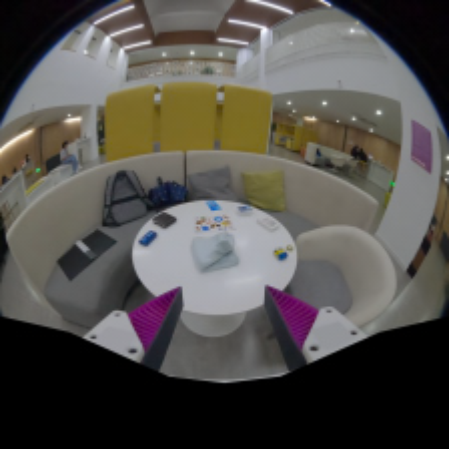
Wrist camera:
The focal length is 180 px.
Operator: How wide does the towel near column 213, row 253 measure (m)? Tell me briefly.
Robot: Width-wise, the towel near column 213, row 253 comes in at 0.179 m.
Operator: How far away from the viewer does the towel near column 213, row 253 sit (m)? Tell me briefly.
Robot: The camera is separated from the towel near column 213, row 253 by 0.748 m.
